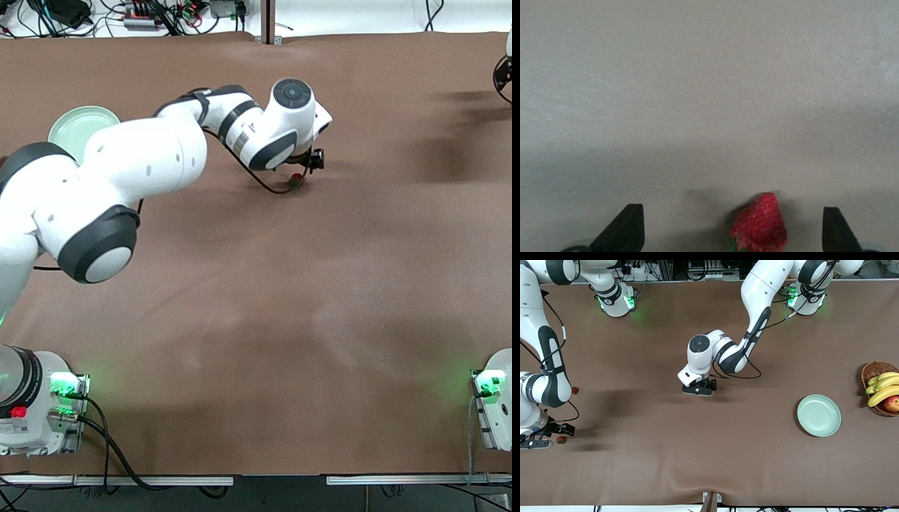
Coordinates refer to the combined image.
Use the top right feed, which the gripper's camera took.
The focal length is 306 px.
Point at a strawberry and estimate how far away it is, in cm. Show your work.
Position in the image: (758, 229)
Endpoints: (730, 240), (785, 224)
Size in the image = √((785 − 730)² + (240 − 224)²) = 57 px
Physical size ≈ 3.0 cm
Distance = focal length × physical size ÷ size in the image = 306 × 3.0 ÷ 57 = 16.1 cm
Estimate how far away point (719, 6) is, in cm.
18.1
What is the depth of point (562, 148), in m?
0.177
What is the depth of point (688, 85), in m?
0.179
